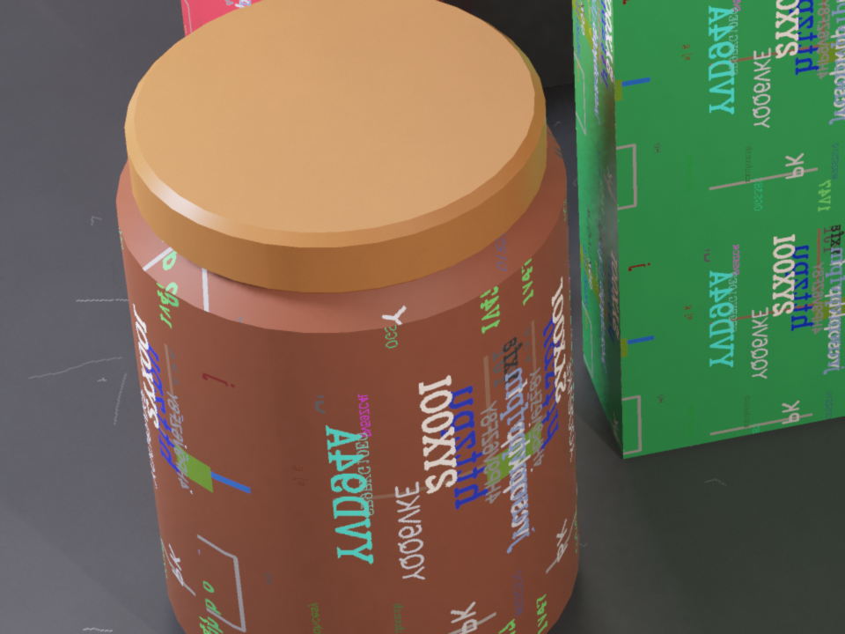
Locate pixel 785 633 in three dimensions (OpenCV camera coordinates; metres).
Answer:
(0.077, 0.067, 0.796)

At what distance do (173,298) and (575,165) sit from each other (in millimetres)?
219

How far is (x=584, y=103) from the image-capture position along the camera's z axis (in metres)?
0.81

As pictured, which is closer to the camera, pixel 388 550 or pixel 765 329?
pixel 388 550

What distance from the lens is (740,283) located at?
2.668ft

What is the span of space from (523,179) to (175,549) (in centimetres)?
12.0

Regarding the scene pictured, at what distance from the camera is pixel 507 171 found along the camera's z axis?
2.345 feet

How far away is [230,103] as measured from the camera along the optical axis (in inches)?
28.90

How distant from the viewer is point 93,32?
0.97m

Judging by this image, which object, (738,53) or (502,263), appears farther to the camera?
(738,53)

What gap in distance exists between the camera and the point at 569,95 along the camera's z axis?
0.94 m

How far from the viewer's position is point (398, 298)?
712 millimetres

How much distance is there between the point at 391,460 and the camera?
0.73 meters

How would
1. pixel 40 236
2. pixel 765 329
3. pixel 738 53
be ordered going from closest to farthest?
pixel 738 53
pixel 765 329
pixel 40 236

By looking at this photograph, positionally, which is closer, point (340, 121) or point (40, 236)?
point (340, 121)

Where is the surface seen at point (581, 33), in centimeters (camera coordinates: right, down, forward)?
(3.4, -6.0, 79.6)

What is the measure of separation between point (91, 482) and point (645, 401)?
0.412ft

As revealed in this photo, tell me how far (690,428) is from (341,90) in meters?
0.14

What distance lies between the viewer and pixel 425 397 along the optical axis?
2.380 ft

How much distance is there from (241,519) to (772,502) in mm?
136

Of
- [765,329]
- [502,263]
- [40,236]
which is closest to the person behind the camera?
[502,263]

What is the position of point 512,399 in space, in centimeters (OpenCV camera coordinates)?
(1.8, 1.6, 74.1)

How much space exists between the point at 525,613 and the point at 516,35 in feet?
0.66
